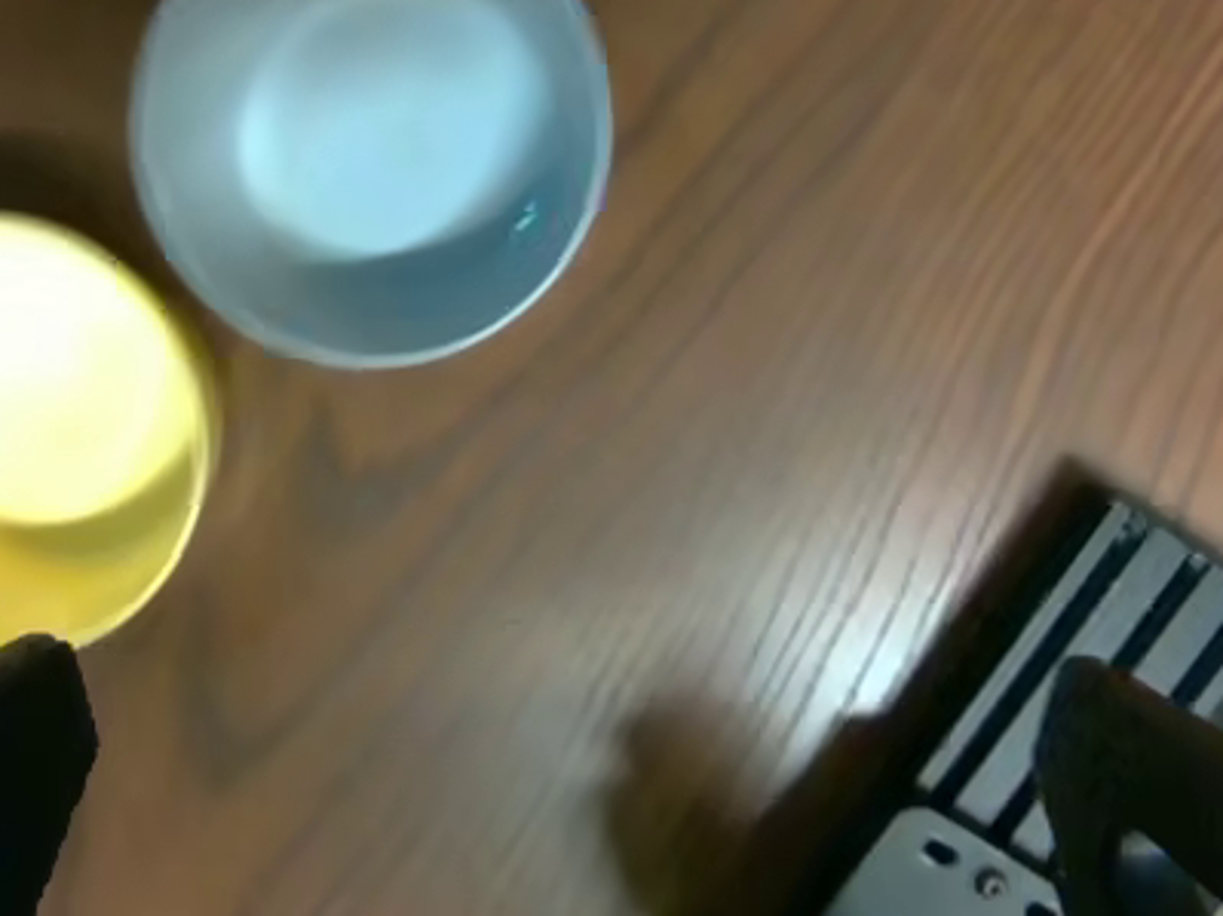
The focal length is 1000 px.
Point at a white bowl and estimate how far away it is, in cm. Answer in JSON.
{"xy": [369, 127], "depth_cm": 29.0}
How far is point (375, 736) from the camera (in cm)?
31.3
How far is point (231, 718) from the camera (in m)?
0.314
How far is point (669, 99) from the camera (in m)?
0.287
